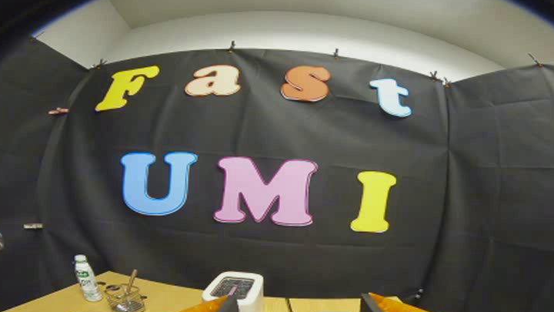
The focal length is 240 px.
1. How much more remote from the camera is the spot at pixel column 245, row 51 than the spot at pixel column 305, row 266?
~23.7 centimeters.
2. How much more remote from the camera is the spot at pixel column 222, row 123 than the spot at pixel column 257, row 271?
~15.3 centimeters.
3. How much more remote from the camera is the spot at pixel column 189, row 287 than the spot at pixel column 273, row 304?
~15.6 centimeters.
